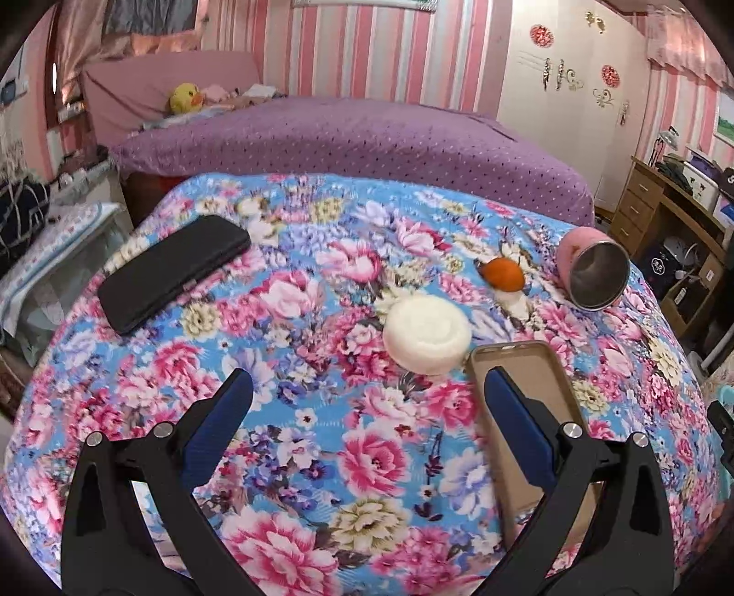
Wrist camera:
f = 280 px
Q: Which is closest to the camera between pixel (455,175) and pixel (259,74)? Use a full sentence.
A: Between pixel (455,175) and pixel (259,74), the one that comes first in depth is pixel (455,175).
Q: I'd like the distance from the camera to pixel (161,322). Tell me briefly.
A: Measured from the camera, pixel (161,322) is 17.5 centimetres away.
Q: Along the viewing direction, how far away is pixel (312,82)? Tell me briefly.
A: The depth at pixel (312,82) is 212.9 centimetres.
Q: Along the viewing direction, how far away is pixel (443,447)? Tell me briefly.
A: The z-distance from the camera to pixel (443,447) is 13.9 centimetres.
Q: How far is pixel (312,82) from pixel (455,175)? Tell me briefly.
A: The 3D distance between pixel (312,82) and pixel (455,175) comes to 229.1 centimetres.
Q: Could you check if pixel (169,373) is closer to the camera than 7.5 centimetres? Write 1 for yes and 0 for no.
A: 0
Q: At what distance from the camera does pixel (402,64) appear? Tell me briefly.
A: Pixel (402,64) is at a depth of 195.2 centimetres.
